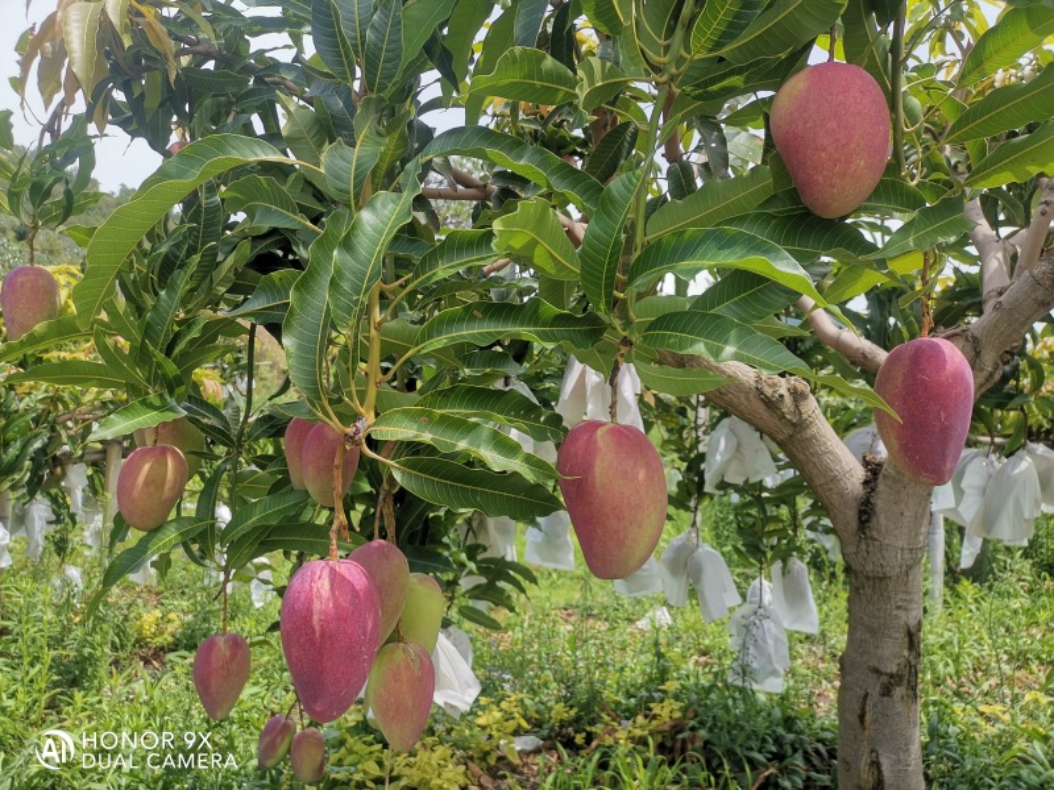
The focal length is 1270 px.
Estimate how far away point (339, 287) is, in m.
1.005
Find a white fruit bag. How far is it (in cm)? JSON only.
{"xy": [453, 673], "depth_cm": 188.6}
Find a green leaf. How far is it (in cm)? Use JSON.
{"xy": [156, 208], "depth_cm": 103.7}
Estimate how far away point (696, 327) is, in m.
1.001
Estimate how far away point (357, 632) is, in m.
0.956
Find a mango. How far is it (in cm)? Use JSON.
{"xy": [330, 633], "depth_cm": 94.7}
